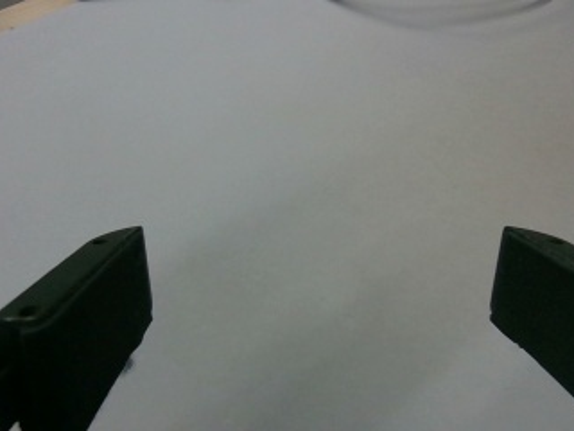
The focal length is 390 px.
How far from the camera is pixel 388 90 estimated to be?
253 mm

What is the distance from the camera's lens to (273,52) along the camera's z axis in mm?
288

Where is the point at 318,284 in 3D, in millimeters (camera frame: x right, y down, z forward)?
(15, 32, 182)

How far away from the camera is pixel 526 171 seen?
20.7 centimetres

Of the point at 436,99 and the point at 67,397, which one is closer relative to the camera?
the point at 67,397

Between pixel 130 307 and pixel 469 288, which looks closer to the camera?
pixel 130 307

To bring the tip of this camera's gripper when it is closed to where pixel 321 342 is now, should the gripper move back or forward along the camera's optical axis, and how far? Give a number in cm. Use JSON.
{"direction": "forward", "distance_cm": 5.3}

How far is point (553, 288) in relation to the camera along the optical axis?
0.255 ft

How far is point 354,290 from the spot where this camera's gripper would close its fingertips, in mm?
73

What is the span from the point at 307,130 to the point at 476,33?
0.152 m

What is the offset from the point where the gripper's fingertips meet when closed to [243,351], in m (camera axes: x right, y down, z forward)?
(-0.030, 0.051, 0.054)

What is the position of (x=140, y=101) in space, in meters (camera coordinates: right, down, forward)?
(-0.101, -0.079, 0.271)

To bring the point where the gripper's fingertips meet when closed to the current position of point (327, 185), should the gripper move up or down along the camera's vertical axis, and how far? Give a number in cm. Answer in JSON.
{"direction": "up", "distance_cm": 2.4}

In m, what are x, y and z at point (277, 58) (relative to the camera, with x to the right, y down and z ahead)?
(-0.007, -0.115, 0.284)

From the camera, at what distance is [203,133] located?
247 mm

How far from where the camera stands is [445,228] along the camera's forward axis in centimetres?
19.2

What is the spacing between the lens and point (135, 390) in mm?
162

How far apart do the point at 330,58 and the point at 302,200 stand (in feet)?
0.415

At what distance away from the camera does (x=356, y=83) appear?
0.855 feet

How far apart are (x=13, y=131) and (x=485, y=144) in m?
0.302

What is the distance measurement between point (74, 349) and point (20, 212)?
20.0cm

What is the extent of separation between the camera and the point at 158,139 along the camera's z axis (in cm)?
24.7

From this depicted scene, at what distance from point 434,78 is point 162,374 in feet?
0.777

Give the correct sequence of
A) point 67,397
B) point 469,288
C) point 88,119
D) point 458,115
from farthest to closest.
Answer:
point 88,119
point 458,115
point 469,288
point 67,397

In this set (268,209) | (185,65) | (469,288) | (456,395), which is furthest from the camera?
(185,65)

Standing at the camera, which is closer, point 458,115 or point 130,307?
point 130,307

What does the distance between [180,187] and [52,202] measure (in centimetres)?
7.5
